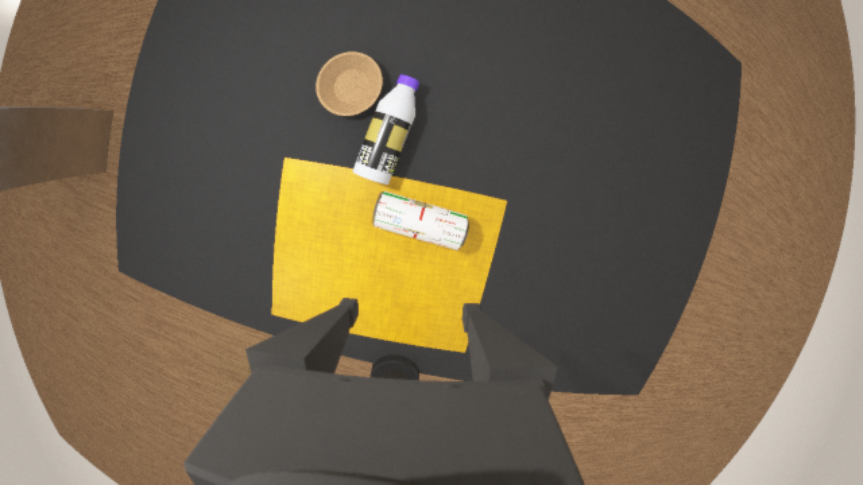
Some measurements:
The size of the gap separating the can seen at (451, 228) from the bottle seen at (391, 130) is 0.011 m.
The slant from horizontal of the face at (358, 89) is 1°.
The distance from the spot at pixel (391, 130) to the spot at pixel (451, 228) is 0.156 m.
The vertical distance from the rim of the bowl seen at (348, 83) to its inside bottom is 0.022 m.
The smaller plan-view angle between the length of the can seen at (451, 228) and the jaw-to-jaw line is 15°.
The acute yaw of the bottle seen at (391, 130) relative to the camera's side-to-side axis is 68°.
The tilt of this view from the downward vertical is 15°.
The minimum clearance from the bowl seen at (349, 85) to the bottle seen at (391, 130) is 0.007 m.
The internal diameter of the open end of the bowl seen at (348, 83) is 0.090 m.
